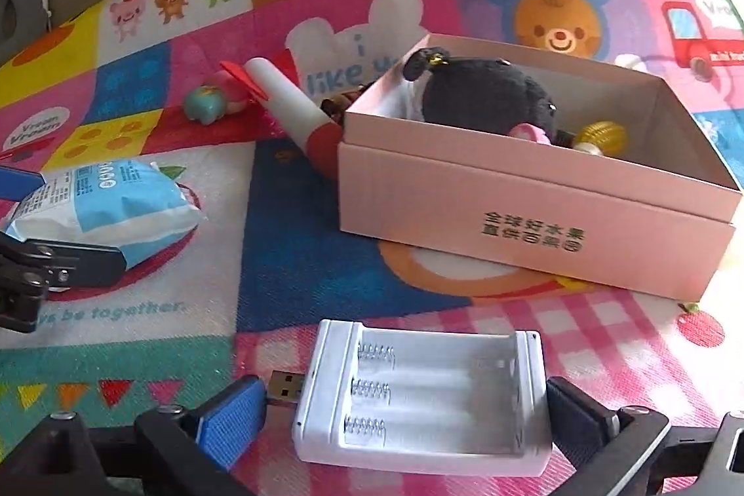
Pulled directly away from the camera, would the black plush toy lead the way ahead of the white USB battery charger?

yes

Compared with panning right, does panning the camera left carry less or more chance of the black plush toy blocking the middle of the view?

less

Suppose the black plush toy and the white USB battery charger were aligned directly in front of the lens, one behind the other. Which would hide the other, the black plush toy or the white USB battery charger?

the white USB battery charger

